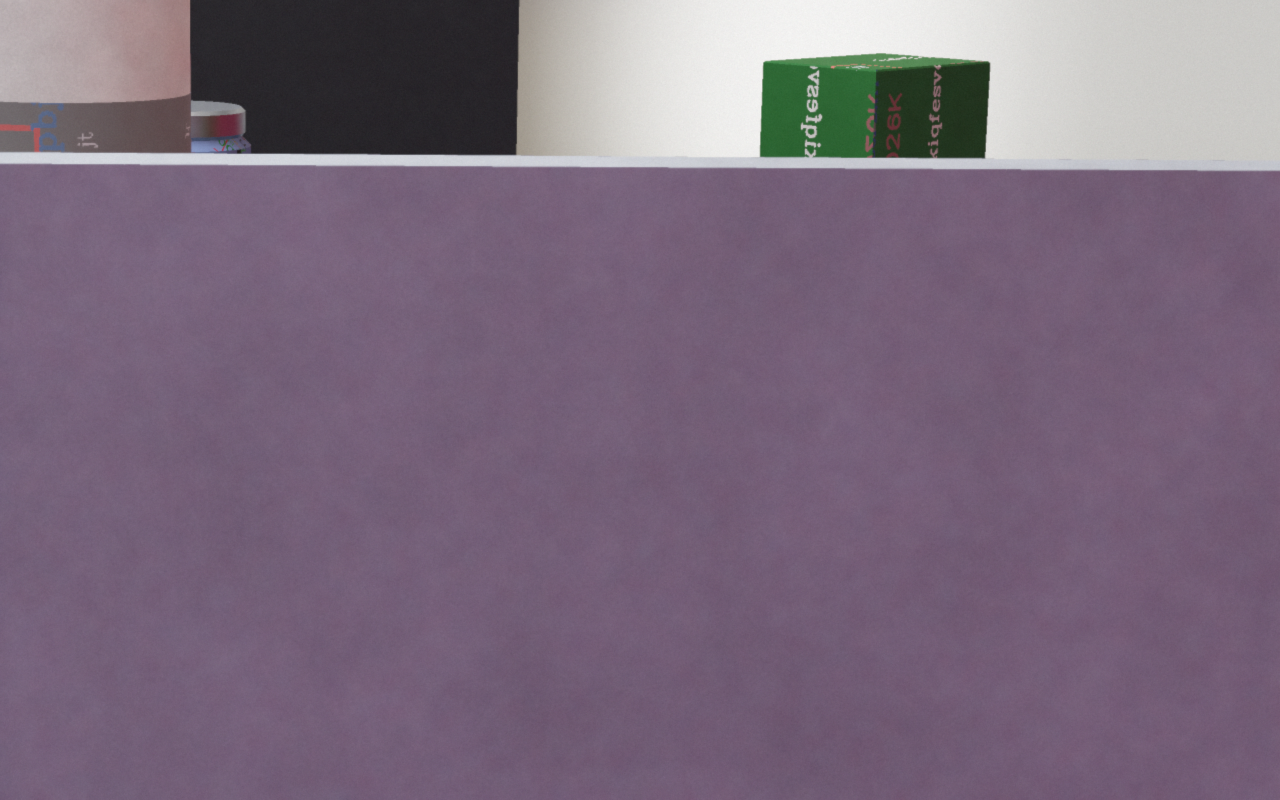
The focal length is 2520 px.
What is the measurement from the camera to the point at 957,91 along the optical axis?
1.100 meters

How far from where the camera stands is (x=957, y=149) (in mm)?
1108

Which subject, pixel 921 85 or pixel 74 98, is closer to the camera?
pixel 74 98

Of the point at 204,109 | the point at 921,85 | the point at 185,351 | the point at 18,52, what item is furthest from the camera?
the point at 204,109

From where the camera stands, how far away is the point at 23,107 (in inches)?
30.78

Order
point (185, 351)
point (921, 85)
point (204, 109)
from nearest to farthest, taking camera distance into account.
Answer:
point (185, 351), point (921, 85), point (204, 109)

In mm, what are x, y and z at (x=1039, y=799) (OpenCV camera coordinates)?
(91, 91, 578)

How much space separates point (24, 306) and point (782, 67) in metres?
0.609

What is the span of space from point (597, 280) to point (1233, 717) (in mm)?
183

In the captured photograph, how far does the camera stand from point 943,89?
1091mm

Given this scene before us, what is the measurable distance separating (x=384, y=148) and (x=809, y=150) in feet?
4.887

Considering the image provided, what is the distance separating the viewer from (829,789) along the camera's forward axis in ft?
1.861

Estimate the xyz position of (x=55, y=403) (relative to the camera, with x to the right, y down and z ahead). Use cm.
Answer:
(-11.9, 0.1, 51.6)

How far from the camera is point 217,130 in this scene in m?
1.292

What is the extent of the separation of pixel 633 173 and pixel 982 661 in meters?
0.138

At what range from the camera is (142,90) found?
797 millimetres

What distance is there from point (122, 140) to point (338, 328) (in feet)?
0.972

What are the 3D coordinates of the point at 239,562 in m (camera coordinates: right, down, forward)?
(-0.084, 0.034, 0.530)

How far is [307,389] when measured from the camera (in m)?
0.525

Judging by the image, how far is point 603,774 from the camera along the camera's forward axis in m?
0.556

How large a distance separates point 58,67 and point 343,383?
0.298 m

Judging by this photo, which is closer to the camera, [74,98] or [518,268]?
[518,268]
